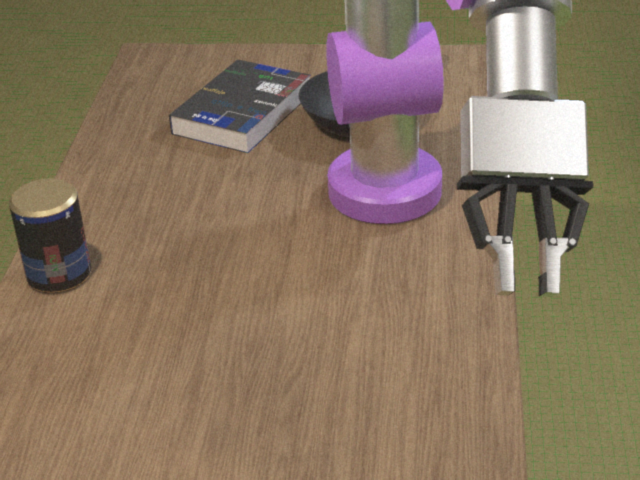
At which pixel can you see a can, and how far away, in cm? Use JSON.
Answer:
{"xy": [50, 235], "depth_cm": 128.0}

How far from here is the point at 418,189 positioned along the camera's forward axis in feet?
4.616

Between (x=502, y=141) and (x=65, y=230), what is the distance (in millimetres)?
565

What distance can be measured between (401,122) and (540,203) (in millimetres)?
471

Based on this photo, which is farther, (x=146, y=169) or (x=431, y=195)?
(x=146, y=169)

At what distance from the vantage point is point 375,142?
1378mm

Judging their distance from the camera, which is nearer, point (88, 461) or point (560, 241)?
point (560, 241)

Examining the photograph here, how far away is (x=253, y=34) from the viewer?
3444 millimetres

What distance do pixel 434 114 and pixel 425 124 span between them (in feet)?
0.098

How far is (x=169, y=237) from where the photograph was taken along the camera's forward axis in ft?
4.621

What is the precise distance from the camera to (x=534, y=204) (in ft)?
3.049

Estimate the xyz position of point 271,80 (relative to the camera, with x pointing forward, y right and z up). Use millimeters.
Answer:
(1657, -68, 223)

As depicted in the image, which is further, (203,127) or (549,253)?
(203,127)

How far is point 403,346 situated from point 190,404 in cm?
22.8

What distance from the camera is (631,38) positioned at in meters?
3.322

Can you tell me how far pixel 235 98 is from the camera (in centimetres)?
161.8

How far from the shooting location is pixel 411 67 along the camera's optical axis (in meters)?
1.320

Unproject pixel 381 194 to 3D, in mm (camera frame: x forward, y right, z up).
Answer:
(1401, 73, 54)
